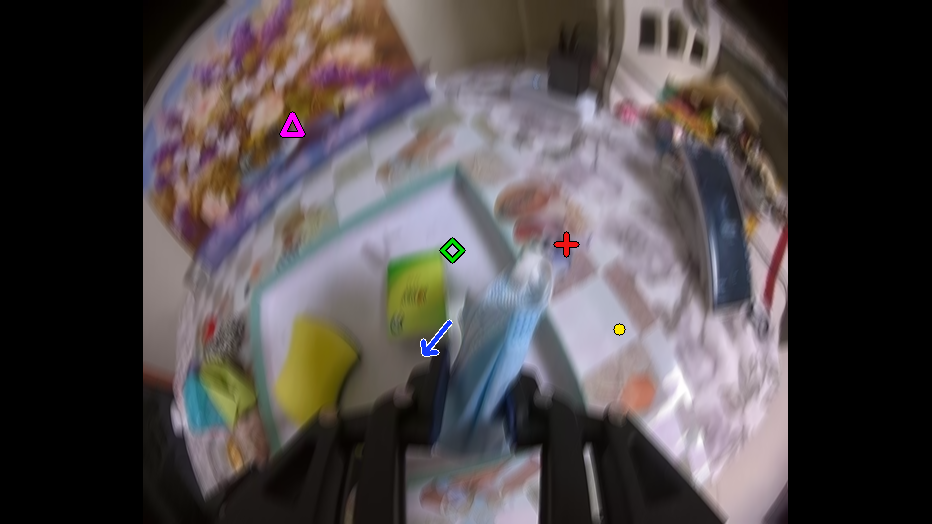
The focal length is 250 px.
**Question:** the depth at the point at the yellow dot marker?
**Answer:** 16.2 cm

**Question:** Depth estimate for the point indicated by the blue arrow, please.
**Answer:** 18.6 cm

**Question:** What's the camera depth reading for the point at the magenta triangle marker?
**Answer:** 25.3 cm

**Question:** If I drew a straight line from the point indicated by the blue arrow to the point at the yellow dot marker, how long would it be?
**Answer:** 15.3 cm

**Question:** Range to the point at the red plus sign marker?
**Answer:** 19.5 cm

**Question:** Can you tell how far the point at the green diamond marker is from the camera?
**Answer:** 21.2 cm

